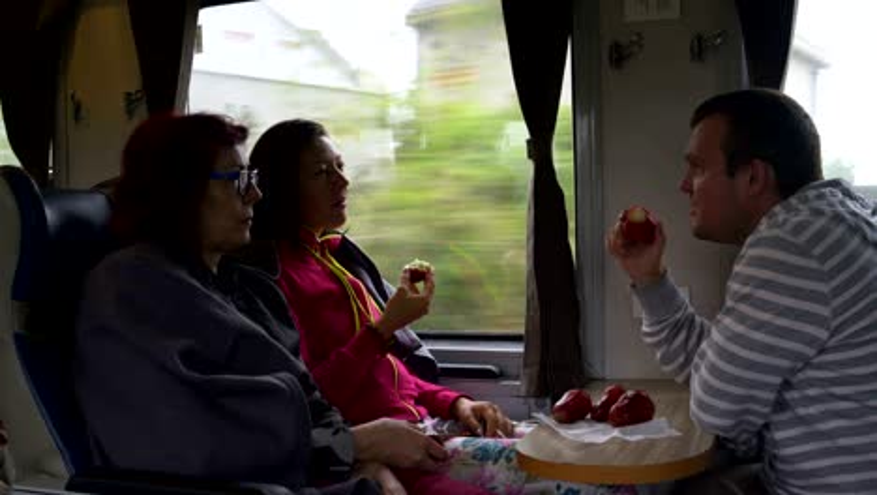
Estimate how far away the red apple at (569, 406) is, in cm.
185.8
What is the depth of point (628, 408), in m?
1.803
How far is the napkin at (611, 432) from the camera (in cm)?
175.0
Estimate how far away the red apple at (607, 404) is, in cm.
188.3
